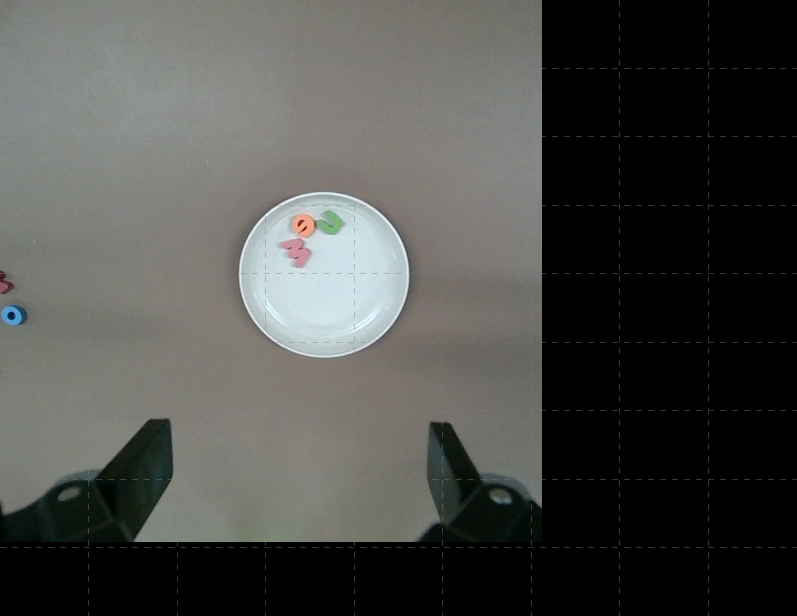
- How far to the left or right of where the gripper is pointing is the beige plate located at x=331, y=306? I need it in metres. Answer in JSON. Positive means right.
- {"right_m": 0.013}
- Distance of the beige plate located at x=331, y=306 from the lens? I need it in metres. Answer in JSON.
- {"result_m": 0.541}
